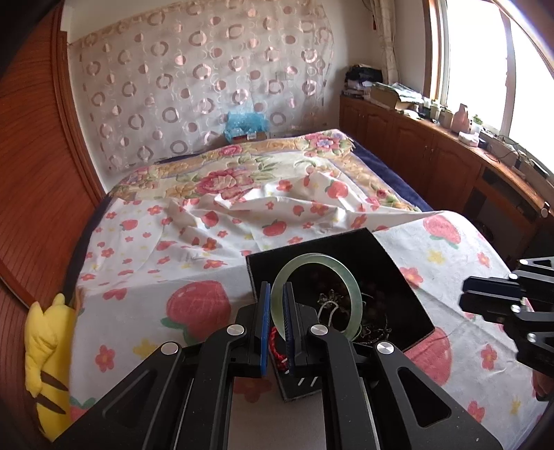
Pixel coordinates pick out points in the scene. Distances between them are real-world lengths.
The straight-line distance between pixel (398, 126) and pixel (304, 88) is 0.91 m.
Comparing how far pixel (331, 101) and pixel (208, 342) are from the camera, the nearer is pixel (208, 342).
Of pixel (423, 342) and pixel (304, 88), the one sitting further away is pixel (304, 88).
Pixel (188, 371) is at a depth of 0.06 m.
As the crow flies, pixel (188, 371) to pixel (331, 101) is 2.26 m.
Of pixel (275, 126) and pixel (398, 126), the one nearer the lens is pixel (398, 126).
